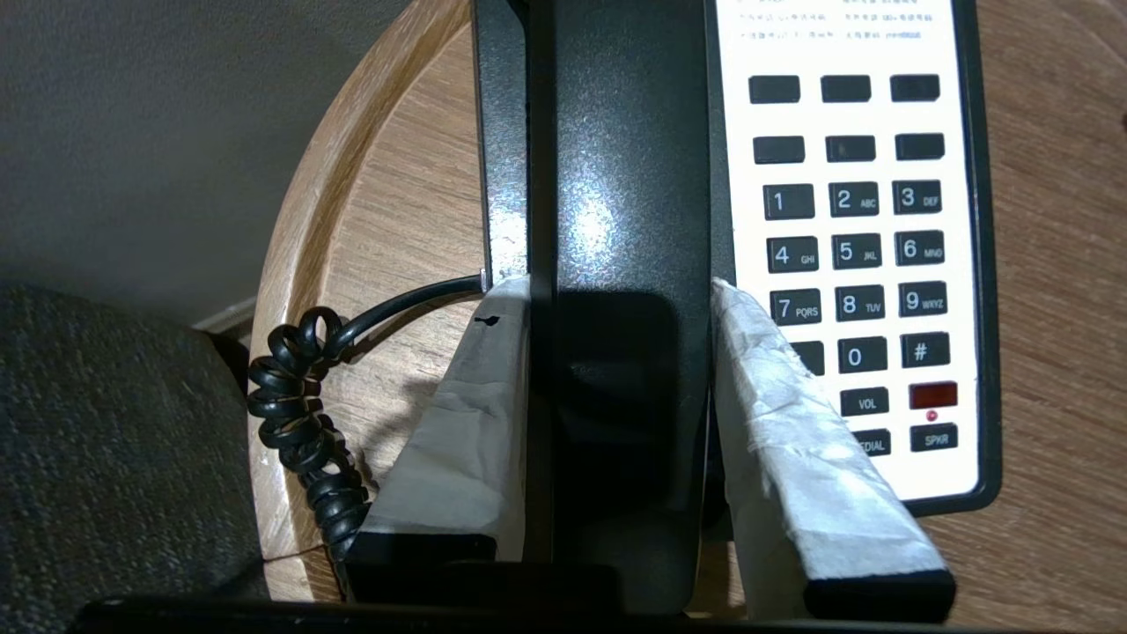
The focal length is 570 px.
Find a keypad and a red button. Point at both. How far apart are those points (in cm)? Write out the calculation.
Keypad: pixel (792, 252), depth ≈ 16.9 cm
Red button: pixel (929, 394), depth ≈ 17.5 cm
Offset across the image ≈ 6.2 cm
Depth offset = 17.5 - 16.9 = 0.6 cm
Total distance = √(offset across the image² + depth offset²) = √(6.2² + 0.6²) = 6.2 cm
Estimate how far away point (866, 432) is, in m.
0.173
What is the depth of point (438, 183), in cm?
19.8
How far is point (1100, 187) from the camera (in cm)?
22.3
